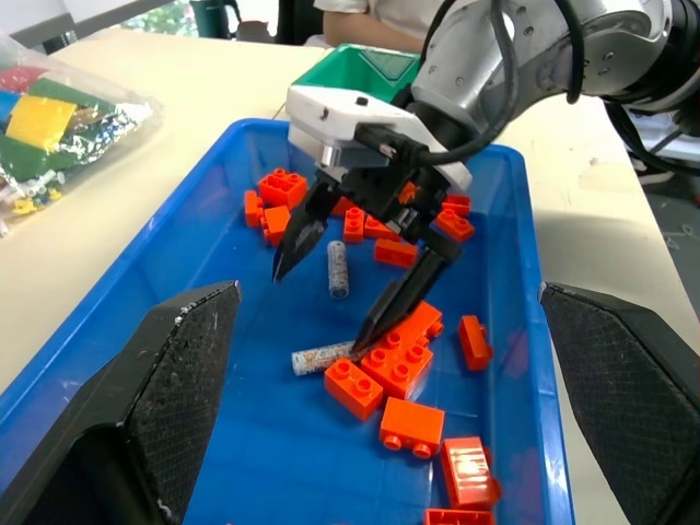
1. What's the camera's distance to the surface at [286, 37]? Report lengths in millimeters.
993 millimetres
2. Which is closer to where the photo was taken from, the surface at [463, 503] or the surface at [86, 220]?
The surface at [463, 503]
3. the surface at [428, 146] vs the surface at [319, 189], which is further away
The surface at [319, 189]
